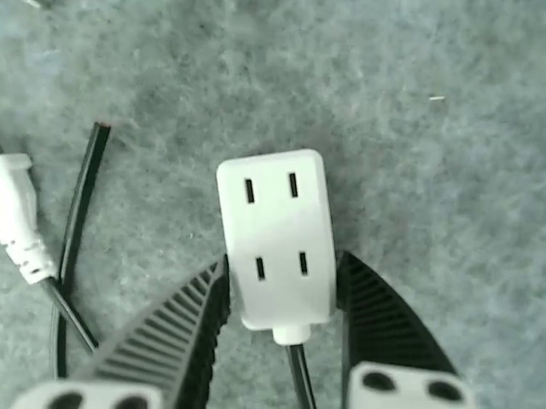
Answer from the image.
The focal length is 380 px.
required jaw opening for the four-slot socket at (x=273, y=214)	0.029 m.
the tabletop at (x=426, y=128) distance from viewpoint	0.122 m.
